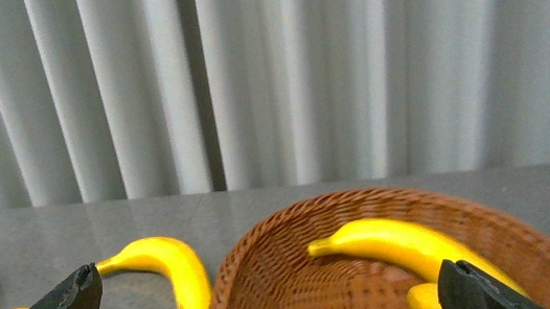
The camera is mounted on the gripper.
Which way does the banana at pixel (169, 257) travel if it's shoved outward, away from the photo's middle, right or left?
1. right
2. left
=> 2.
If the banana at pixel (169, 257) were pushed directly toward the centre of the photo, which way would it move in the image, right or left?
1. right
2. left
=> 1.
